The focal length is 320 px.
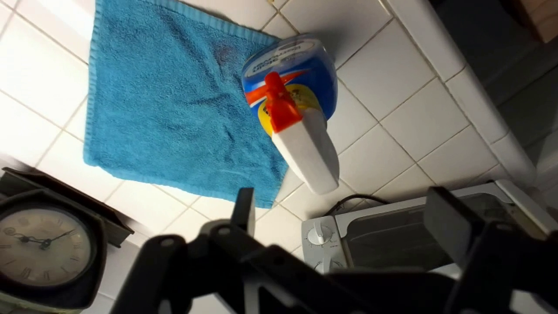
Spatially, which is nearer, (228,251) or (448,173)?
(228,251)

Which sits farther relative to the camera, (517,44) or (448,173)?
(517,44)

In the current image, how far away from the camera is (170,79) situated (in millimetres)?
435

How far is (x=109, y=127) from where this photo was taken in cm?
46.9

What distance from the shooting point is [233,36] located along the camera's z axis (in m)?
0.408

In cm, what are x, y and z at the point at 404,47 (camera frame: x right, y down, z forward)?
(16.8, -15.1, 43.5)

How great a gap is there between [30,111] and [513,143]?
747 mm

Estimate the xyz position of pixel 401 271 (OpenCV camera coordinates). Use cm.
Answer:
(3.7, 3.4, 9.8)

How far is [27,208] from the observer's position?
1.502 feet

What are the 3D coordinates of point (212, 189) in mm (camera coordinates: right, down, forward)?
(-116, 51, 540)

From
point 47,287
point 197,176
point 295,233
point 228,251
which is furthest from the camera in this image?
point 295,233

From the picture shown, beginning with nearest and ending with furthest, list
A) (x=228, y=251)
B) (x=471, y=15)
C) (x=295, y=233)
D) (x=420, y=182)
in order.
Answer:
(x=228, y=251), (x=420, y=182), (x=295, y=233), (x=471, y=15)

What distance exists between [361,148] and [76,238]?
46.2cm

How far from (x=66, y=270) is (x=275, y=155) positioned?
33.8 cm

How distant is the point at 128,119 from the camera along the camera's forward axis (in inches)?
18.29

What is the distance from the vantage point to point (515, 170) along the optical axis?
560mm

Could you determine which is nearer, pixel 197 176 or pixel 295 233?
pixel 197 176

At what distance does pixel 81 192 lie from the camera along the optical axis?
532 mm

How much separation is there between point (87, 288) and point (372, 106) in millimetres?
485

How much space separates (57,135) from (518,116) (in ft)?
2.785

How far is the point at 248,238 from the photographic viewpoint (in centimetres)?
11.2

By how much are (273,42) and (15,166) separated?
0.444 metres

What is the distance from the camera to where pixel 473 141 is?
0.527 meters
